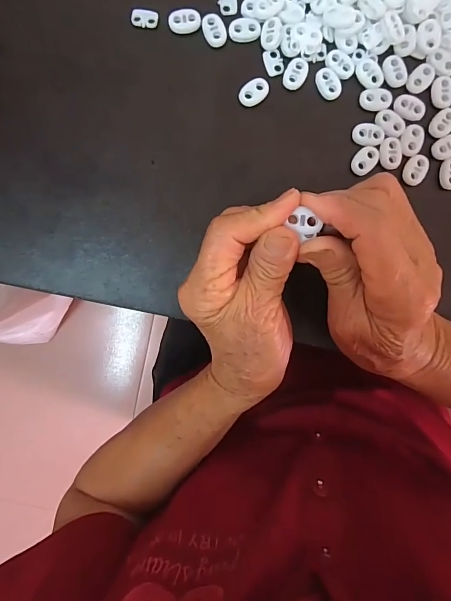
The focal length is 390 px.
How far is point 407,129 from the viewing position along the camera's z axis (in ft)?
0.866

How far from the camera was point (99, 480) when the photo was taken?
0.316 meters

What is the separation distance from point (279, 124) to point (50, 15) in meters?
0.182

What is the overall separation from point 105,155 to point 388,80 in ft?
0.692

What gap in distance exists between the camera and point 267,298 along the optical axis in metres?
0.212

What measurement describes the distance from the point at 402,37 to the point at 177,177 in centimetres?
18.5

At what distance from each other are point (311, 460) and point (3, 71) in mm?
358

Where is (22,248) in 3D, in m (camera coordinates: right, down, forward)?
(-0.146, -0.039, 0.275)

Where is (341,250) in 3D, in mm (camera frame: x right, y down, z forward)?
(62, -28, 202)

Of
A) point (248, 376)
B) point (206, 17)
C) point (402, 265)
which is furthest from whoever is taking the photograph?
point (206, 17)

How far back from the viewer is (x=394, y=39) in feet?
0.822

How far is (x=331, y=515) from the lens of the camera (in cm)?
26.5

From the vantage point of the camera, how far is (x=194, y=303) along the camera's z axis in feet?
0.695

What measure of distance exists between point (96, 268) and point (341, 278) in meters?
0.170

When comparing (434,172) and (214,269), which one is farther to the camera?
(434,172)

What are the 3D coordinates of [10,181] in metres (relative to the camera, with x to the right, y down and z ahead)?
(-0.155, -0.087, 0.271)

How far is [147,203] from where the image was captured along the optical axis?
0.273 meters

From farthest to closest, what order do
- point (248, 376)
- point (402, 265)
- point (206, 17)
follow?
point (206, 17) → point (248, 376) → point (402, 265)

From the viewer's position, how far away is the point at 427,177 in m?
0.271

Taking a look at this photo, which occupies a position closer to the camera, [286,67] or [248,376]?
[248,376]

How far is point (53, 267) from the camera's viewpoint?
0.276 m

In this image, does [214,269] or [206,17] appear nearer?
[214,269]

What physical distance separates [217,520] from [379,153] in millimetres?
270
